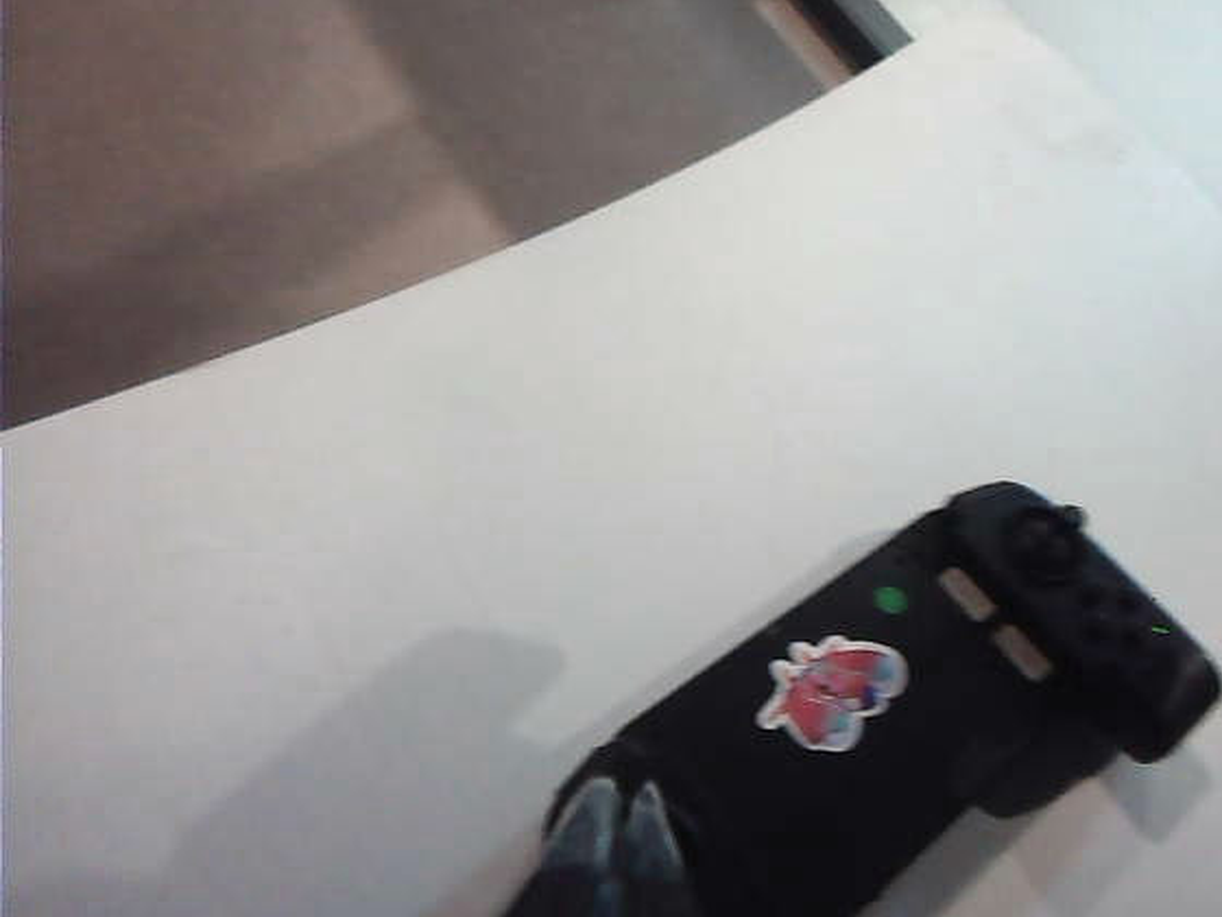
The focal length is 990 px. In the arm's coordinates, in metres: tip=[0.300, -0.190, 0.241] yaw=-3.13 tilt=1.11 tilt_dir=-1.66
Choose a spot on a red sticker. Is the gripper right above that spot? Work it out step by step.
Red sticker: pixel (830, 688)
Going straight down, the gripper lands: below the image
Error right in the image ≈ 0.085 m
Error up in the image ≈ 0.085 m
Image right, in the arm's axes = (cos(yaw), sin(yaw)) = (cos(-3.13), sin(-3.13)) = (-1.000, -0.012)
Image up, in the arm's axes = (-sin(yaw), cos(yaw)) = (0.012, -1.000)
Move = error right × image right + error up × image up = 0.085 × (-1.000, -0.012) + 0.085 × (0.012, -1.000) = (-0.084, -0.086) m
New position = tip + move = (0.300, -0.190) + (-0.084, -0.086) = (0.216, -0.276) m
Distance to move = √((-0.084)² + (-0.086)²) = 0.120 m
Lined up (within 0.02 m)? 0.120 ≥ 0.02, so no
